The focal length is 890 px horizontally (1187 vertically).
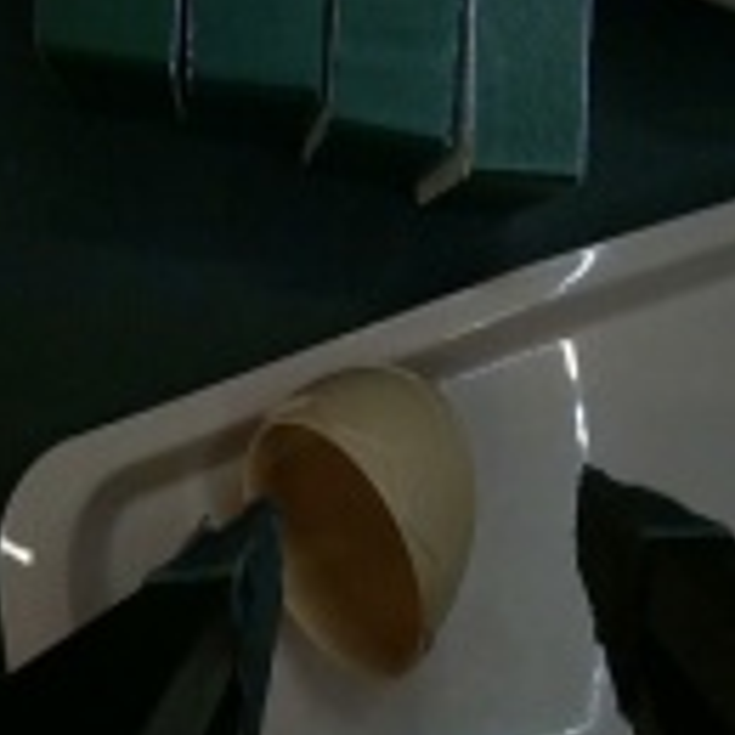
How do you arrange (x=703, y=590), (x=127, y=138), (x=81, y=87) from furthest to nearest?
1. (x=127, y=138)
2. (x=81, y=87)
3. (x=703, y=590)

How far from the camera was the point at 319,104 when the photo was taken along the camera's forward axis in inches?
6.13

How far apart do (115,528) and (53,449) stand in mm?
19

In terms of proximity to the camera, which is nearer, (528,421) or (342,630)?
(342,630)

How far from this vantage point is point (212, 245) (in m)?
0.189

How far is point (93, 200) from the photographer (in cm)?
18.5

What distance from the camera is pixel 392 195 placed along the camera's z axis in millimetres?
196

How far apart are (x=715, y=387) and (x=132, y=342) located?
132 millimetres

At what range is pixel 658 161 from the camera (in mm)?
207

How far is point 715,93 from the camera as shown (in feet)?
0.688

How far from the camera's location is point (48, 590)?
0.563 ft

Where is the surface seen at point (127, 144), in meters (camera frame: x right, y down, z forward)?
(-0.050, -0.035, 0.187)

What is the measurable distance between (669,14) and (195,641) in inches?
6.51

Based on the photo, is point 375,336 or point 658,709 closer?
point 658,709

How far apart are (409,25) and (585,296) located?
2.52 inches

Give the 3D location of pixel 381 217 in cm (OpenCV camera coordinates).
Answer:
(0.3, -2.4, 19.5)

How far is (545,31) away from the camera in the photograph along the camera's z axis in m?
0.160

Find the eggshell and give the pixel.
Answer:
[387, 511]
